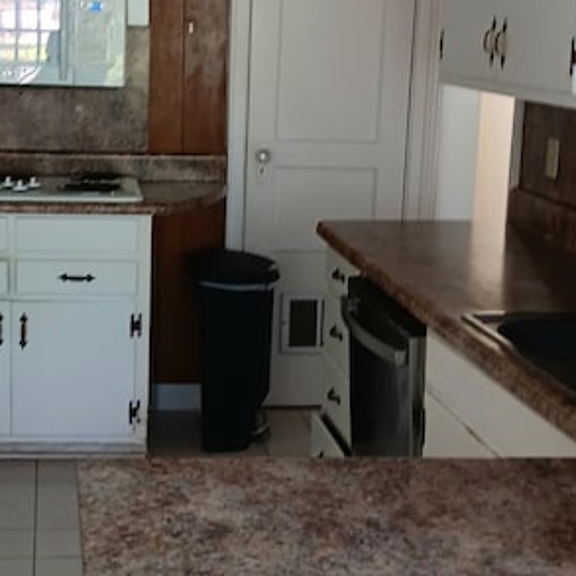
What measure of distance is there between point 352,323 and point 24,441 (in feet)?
4.89

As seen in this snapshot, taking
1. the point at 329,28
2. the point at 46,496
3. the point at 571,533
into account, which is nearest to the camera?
the point at 571,533

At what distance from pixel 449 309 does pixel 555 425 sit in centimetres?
64

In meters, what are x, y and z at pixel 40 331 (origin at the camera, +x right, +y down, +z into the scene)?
(-0.83, 0.15, 4.15)

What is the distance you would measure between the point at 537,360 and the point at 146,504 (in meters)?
1.03

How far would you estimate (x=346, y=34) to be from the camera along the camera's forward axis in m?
4.73

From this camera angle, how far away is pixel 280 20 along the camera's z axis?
4673 millimetres

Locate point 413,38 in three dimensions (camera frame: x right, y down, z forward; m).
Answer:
(0.47, -0.94, 4.77)

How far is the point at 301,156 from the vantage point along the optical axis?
479 cm

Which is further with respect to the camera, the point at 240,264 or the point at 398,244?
the point at 240,264

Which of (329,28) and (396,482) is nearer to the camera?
(396,482)

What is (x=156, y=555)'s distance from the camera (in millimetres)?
1352

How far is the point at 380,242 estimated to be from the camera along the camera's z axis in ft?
11.4

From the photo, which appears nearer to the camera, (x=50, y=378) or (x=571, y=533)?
(x=571, y=533)

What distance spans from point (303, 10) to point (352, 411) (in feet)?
6.17

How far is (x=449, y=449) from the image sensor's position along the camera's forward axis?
2.67 metres

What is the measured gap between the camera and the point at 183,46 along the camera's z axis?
184 inches

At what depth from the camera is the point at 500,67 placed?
3.19 m

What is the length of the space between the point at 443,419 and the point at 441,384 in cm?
8

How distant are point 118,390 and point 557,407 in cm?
239

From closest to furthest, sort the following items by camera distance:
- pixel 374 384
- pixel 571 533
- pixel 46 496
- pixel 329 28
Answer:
pixel 571 533, pixel 374 384, pixel 46 496, pixel 329 28

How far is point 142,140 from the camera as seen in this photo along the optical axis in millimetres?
4696

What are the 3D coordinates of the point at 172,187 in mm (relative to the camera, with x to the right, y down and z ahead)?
(-425, -367, 4548)
